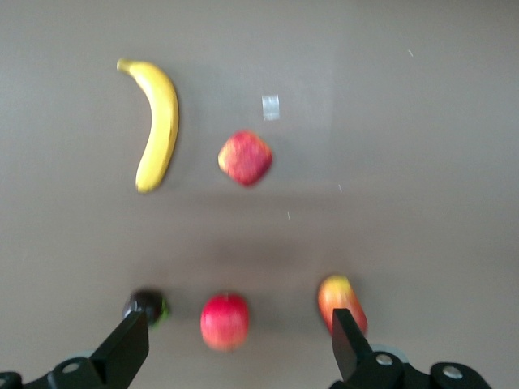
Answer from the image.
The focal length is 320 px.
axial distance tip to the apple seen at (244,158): 0.271 m
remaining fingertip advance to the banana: 0.288 m
